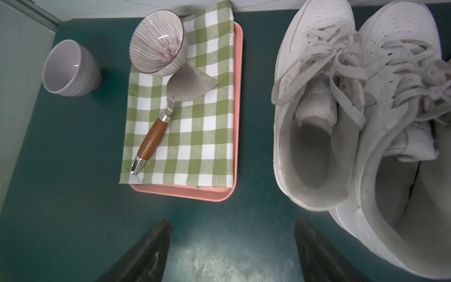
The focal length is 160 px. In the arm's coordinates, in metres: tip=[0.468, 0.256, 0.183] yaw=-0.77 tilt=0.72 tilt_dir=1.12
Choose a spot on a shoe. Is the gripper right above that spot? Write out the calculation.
Shoe: at (320, 76)
Where the gripper would land: (256, 196)
Offset right in the image ≈ 0.080 m
Offset up in the image ≈ 0.124 m
Image right, in the arm's axes = (cos(yaw), sin(yaw)) = (cos(-0.77), sin(-0.77)) = (0.718, -0.696)
Image up, in the arm's axes = (-sin(yaw), cos(yaw)) = (0.696, 0.718)
Move = offset right · image right + offset up · image up = 0.080 · (0.718, -0.696) + 0.124 · (0.696, 0.718) = (0.144, 0.033) m
Target = tip + move = (0.468, 0.256) + (0.144, 0.033) = (0.612, 0.289) m
Length of the move = √(0.144² + 0.033²) = 0.148 m
Lined up (within 0.02 m)? 0.148 ≥ 0.02, so no
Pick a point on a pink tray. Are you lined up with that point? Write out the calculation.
Pink tray: at (213, 194)
Where the gripper would land: (256, 196)
Offset right in the image ≈ -0.070 m
Offset up in the image ≈ 0.002 m
Image right, in the arm's axes = (cos(yaw), sin(yaw)) = (cos(-0.77), sin(-0.77)) = (0.718, -0.696)
Image up, in the arm's axes = (-sin(yaw), cos(yaw)) = (0.696, 0.718)
Move = offset right · image right + offset up · image up = -0.070 · (0.718, -0.696) + 0.002 · (0.696, 0.718) = (-0.049, 0.050) m
Target = tip + move = (0.468, 0.256) + (-0.049, 0.050) = (0.419, 0.306) m
Length of the move = √((-0.049)² + 0.050²) = 0.070 m
Lined up (within 0.02 m)? 0.070 ≥ 0.02, so no
